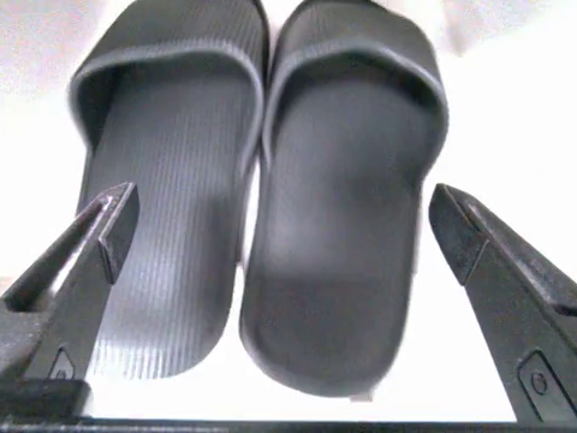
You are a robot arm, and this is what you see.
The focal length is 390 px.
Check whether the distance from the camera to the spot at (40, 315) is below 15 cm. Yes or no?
Yes
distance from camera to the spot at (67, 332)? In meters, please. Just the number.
0.076
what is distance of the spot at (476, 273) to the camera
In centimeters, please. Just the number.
10.5
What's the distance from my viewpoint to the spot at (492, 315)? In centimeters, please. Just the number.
9.8
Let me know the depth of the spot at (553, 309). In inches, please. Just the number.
3.2
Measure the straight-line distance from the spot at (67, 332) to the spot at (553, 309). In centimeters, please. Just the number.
9.8
